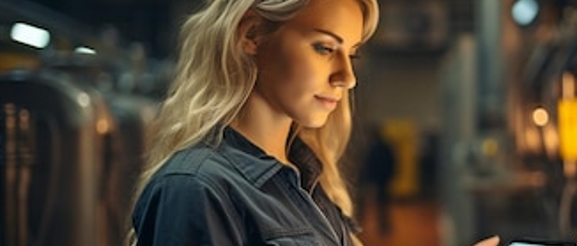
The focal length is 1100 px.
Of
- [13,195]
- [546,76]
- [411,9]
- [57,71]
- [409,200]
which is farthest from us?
[409,200]

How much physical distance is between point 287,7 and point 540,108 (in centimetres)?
470

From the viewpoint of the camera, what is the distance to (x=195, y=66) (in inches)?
75.3

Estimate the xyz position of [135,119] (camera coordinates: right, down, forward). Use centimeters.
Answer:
(-65, -1, 473)

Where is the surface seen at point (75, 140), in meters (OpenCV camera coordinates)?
(-0.67, 0.06, 3.56)

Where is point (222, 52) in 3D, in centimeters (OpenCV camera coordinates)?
(-11, -12, 184)

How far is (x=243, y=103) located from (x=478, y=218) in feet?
17.5

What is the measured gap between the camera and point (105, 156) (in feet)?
12.7

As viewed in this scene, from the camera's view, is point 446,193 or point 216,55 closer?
point 216,55

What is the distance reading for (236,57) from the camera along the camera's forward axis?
183cm

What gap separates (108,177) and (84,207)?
0.28 m

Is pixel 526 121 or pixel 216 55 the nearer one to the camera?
pixel 216 55

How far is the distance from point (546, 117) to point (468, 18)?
34.7 ft

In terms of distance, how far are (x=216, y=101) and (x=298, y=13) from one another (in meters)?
0.20

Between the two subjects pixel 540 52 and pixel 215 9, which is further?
pixel 540 52

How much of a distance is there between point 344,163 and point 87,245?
1.61 meters

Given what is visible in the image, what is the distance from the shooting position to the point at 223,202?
1.71 meters

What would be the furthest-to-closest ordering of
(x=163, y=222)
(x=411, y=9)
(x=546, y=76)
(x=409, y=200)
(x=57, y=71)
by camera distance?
(x=409, y=200), (x=411, y=9), (x=546, y=76), (x=57, y=71), (x=163, y=222)

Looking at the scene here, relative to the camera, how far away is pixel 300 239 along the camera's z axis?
5.81 ft

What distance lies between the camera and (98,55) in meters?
5.65

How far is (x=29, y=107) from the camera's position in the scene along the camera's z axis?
11.3ft

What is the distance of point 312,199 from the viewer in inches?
76.4

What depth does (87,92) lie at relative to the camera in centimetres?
373
